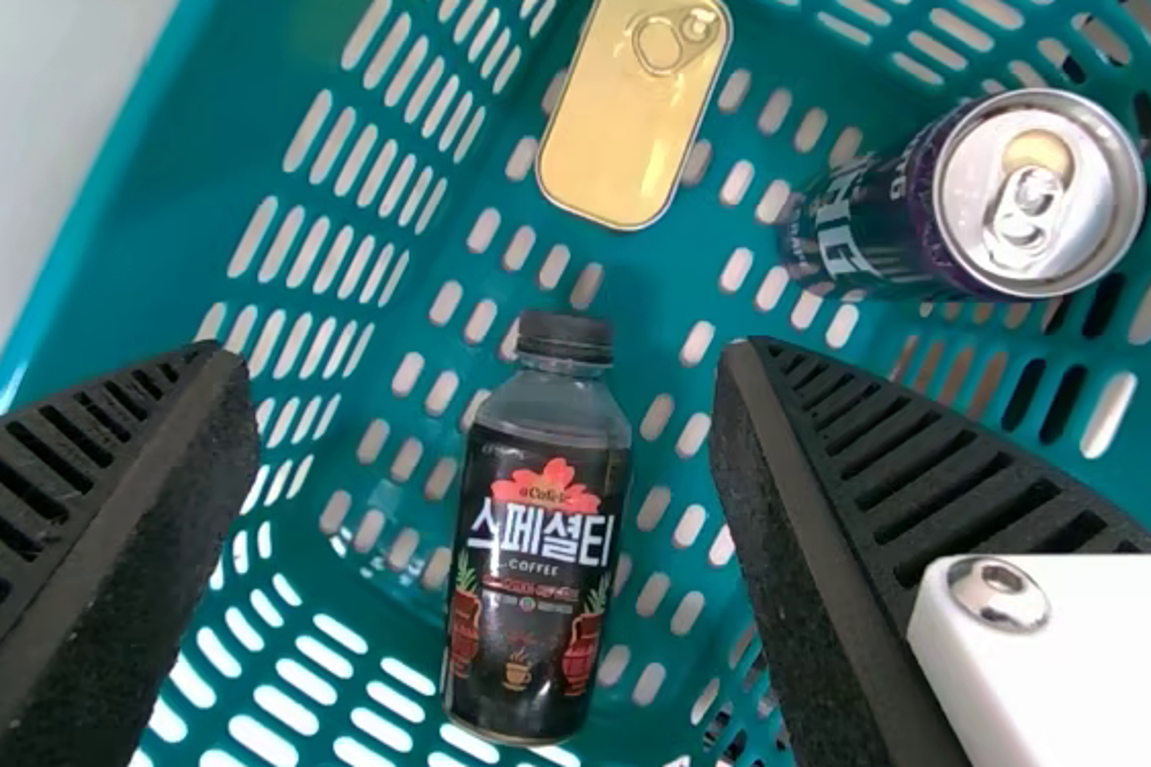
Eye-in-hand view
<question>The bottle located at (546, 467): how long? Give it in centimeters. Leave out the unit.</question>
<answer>16.0</answer>
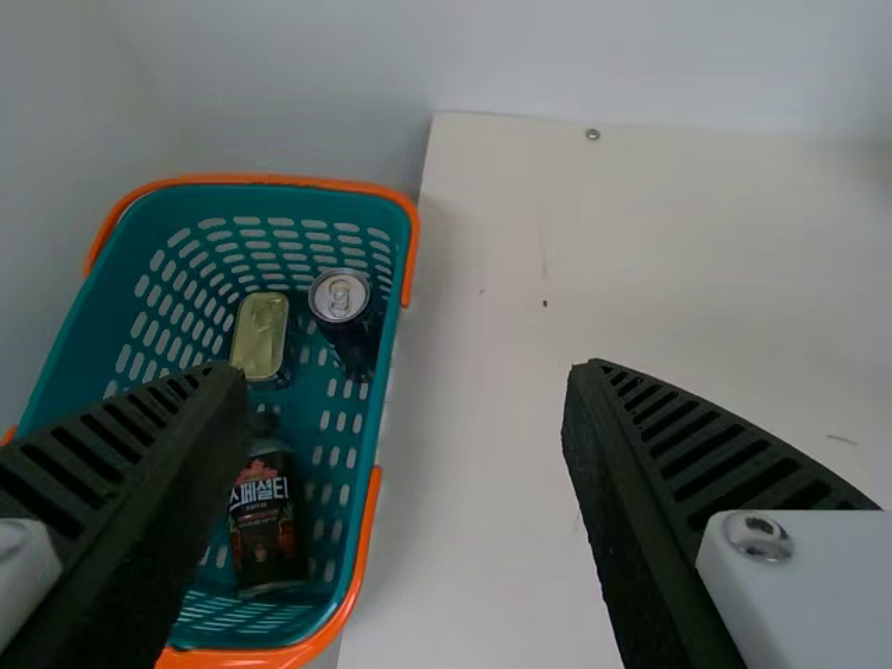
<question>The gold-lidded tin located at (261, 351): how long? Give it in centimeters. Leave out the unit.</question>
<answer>10.5</answer>
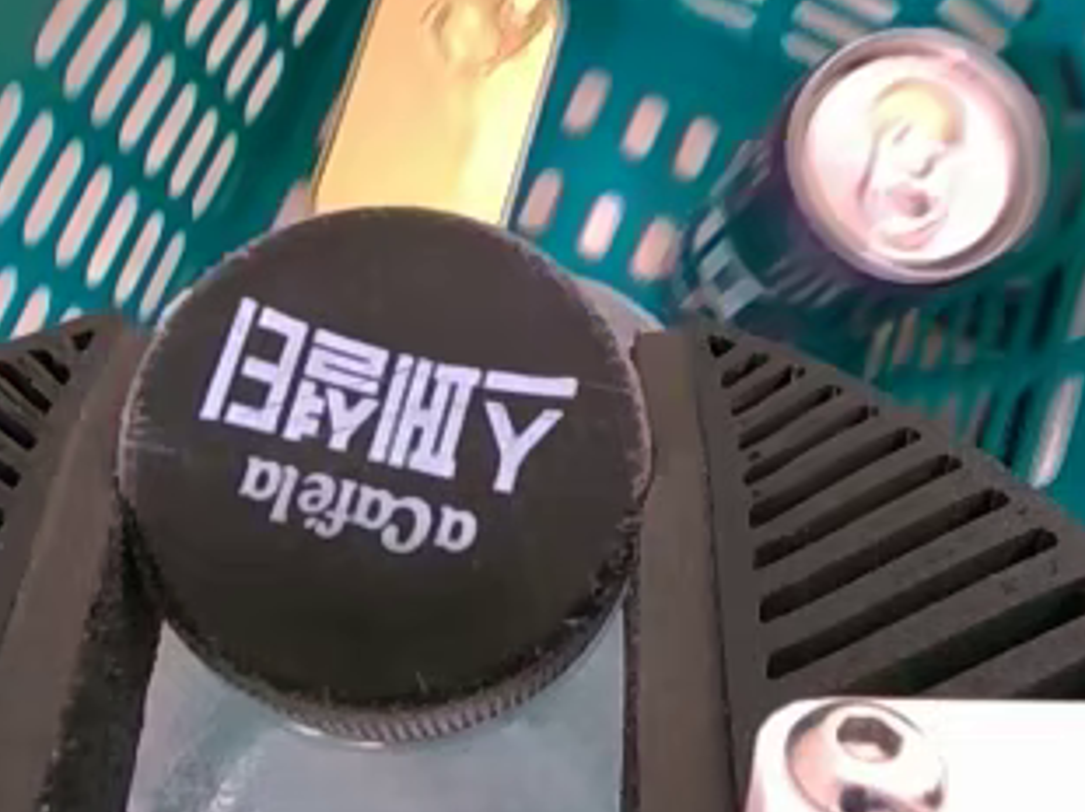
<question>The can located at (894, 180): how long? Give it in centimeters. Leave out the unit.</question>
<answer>8.1</answer>
